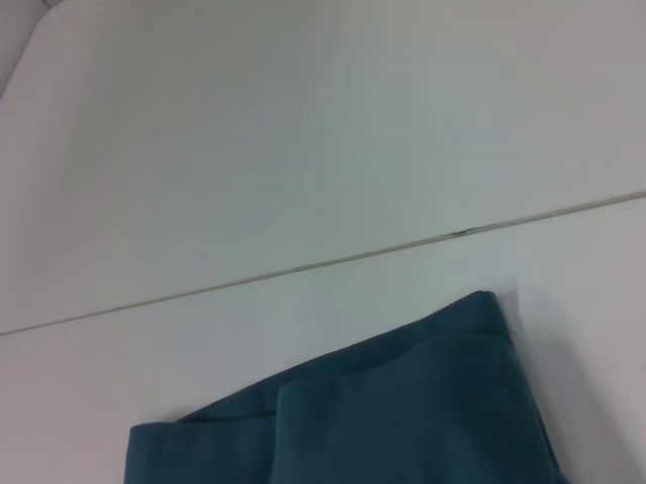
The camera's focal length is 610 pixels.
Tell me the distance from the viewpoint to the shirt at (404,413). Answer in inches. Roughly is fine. 12
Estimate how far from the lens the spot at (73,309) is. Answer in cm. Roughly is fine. 52
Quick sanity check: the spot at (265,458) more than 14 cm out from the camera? yes
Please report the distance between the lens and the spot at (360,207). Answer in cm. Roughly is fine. 40
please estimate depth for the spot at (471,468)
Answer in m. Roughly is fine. 0.27
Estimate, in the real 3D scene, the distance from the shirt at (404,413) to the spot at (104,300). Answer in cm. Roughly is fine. 30
